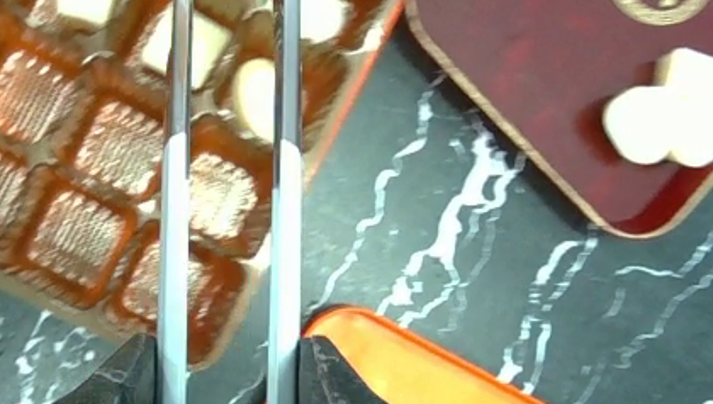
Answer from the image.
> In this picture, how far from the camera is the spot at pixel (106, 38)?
27.8cm
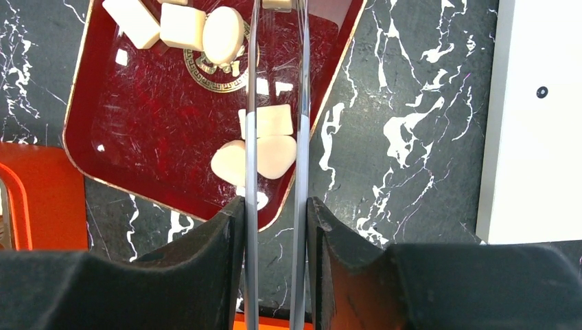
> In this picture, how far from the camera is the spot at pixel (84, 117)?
22.0cm
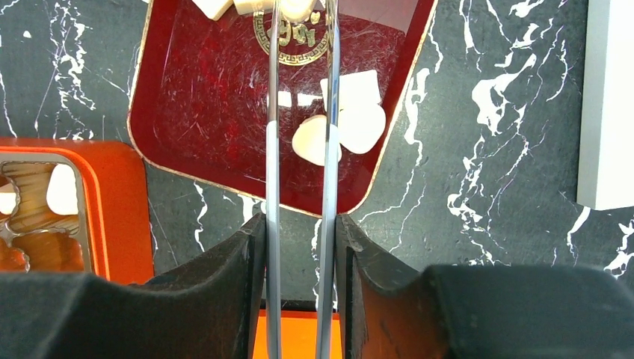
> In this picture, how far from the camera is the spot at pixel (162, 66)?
21.9cm
